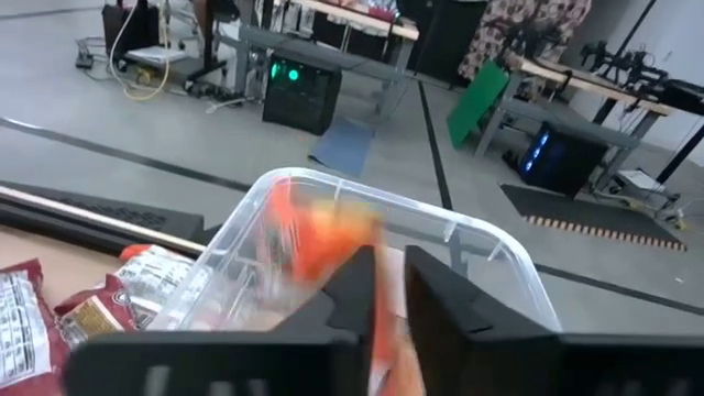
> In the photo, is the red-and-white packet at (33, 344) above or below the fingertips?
below
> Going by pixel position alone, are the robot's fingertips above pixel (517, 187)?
no
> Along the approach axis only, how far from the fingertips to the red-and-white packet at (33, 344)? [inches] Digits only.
2.5
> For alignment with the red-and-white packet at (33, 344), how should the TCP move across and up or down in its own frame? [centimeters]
left: 19.4; down: 9.1
